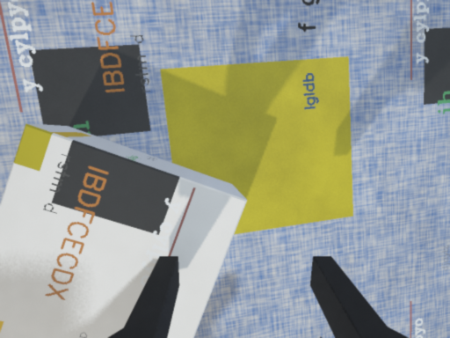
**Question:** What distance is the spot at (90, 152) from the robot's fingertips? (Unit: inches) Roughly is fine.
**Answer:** about 3 inches

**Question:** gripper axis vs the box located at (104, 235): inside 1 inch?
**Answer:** no

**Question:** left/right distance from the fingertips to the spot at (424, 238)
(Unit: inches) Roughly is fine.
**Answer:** right 5 inches

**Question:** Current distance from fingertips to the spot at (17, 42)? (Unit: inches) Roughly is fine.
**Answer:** about 6 inches

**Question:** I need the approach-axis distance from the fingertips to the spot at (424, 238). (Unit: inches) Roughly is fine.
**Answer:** about 3 inches

